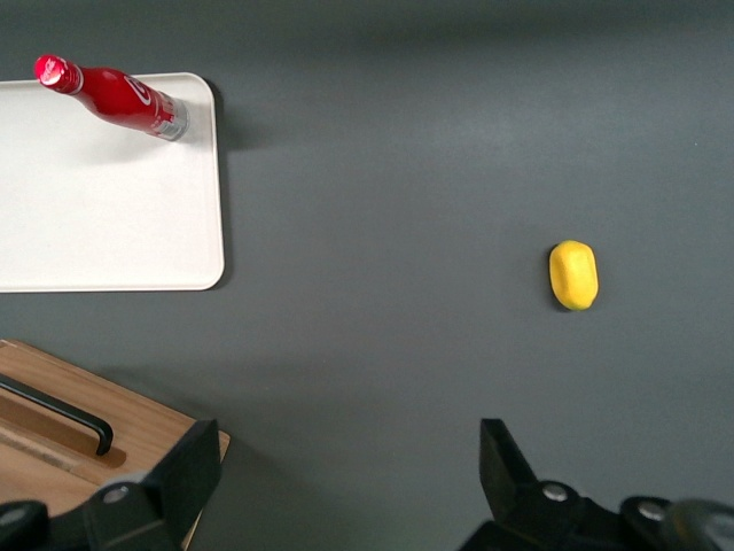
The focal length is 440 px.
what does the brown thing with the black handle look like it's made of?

wood

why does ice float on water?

ice is less dense than liquid water, so it floats.

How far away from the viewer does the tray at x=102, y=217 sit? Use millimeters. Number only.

556

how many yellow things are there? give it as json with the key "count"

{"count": 1}

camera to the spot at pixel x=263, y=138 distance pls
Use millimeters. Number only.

534

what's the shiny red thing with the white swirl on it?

a bottle

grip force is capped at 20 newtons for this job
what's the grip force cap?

20 newtons

